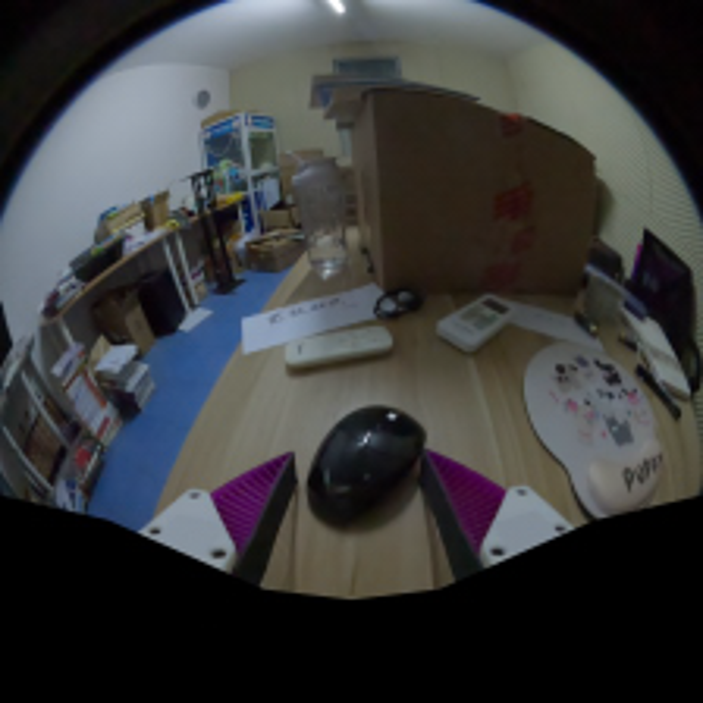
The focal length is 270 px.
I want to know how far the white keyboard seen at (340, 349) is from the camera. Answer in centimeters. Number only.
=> 29.9
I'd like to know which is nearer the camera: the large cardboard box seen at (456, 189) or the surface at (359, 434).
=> surface at (359, 434)
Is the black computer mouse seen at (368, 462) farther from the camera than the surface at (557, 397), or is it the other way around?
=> surface at (557, 397)
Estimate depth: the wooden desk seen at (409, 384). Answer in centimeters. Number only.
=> 26.8
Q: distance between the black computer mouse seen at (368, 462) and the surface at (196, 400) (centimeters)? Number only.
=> 138.3
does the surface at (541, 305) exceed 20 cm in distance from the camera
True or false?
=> True.
